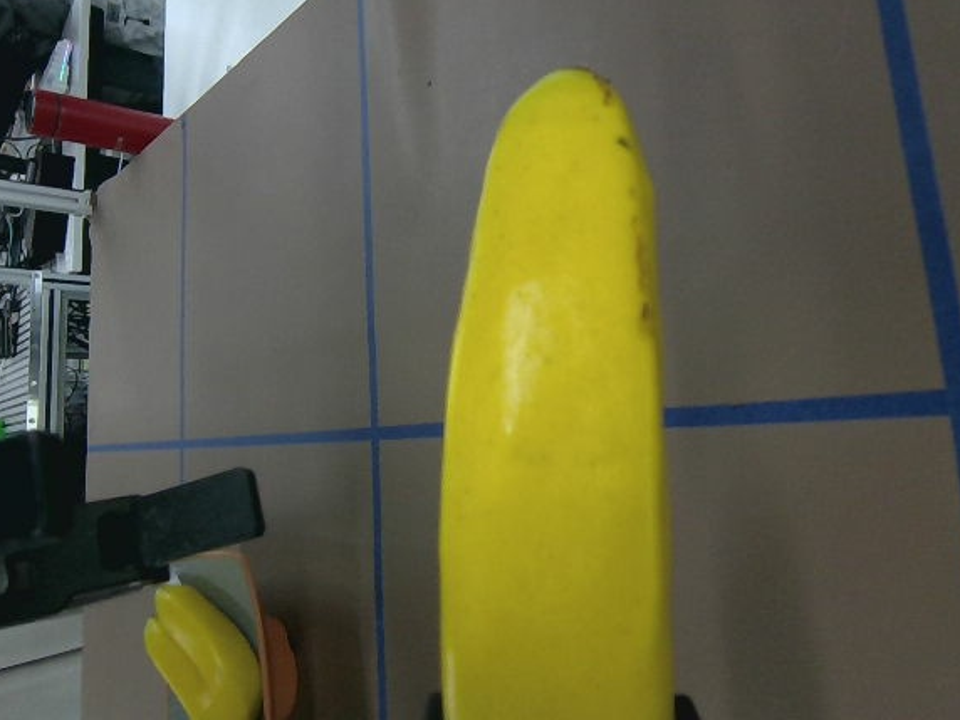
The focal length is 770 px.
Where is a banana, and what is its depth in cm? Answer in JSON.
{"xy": [553, 509], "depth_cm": 12.4}
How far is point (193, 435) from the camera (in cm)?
86.1
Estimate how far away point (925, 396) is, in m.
0.30
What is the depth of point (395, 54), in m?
0.59
